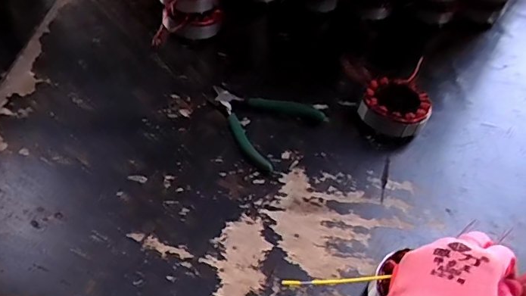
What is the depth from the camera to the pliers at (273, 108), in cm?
58.7
